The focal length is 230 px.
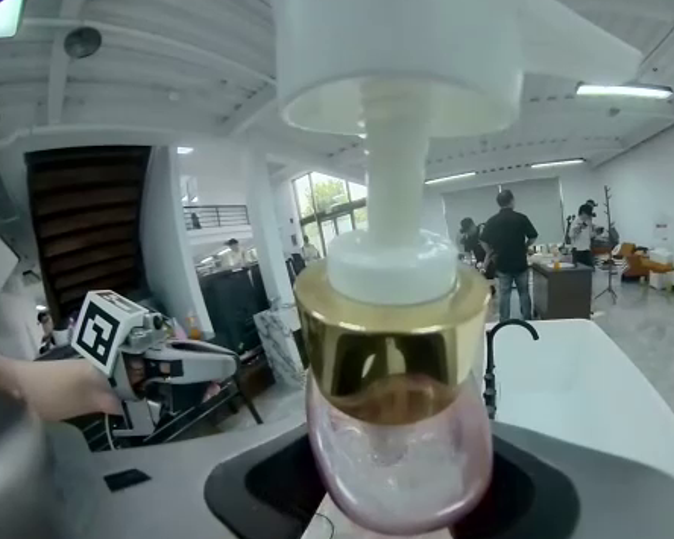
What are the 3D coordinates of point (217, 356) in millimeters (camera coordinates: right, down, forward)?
(-145, 98, 257)

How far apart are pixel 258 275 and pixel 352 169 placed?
283.1cm

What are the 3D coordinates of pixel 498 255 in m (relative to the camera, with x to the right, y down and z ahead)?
(1.809, -0.197, 2.185)

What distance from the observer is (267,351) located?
2.354 metres

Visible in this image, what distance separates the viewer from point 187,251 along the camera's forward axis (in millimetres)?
2192

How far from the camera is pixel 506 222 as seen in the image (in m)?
2.074

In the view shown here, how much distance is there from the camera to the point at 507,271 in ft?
7.038

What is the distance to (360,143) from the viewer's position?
3523 mm

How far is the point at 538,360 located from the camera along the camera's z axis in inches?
41.73

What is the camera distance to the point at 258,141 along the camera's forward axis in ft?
8.925

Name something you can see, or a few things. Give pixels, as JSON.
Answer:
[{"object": "pink pump bottle", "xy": [396, 419]}]

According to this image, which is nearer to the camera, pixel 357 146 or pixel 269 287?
pixel 269 287

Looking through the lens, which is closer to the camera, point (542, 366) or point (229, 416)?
point (542, 366)

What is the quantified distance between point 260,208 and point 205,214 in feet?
19.649

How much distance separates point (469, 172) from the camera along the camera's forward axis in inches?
181.17

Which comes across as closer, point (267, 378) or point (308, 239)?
point (267, 378)

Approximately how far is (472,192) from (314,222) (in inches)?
202.97

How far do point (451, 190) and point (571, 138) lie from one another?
3310 millimetres
